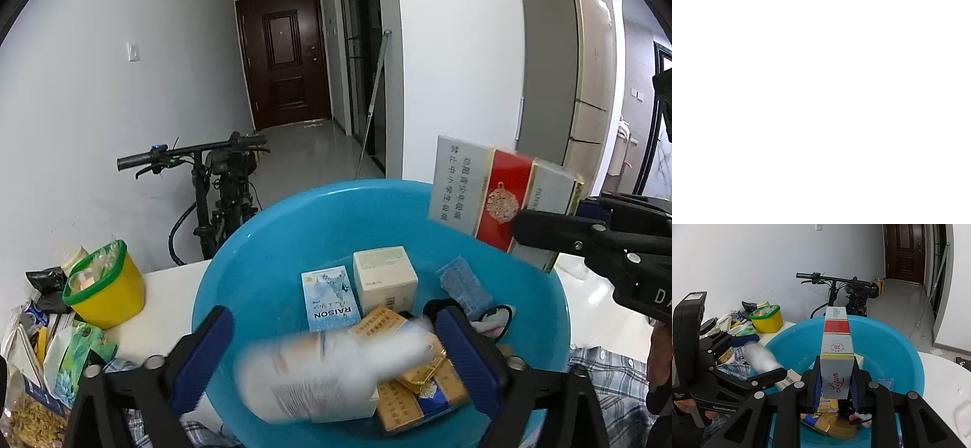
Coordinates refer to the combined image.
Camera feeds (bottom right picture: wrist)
[INFO] the basin located at (x=910, y=354) distance to camera: 226 mm
[INFO] viewer distance to the long white-and-red cigarette carton located at (x=837, y=350): 88 mm
[INFO] the long white-and-red cigarette carton located at (x=837, y=350) aperture needed: 22 mm
[INFO] the long white-and-red cigarette carton located at (x=837, y=350) / the basin located at (x=910, y=354) distance: 207 mm
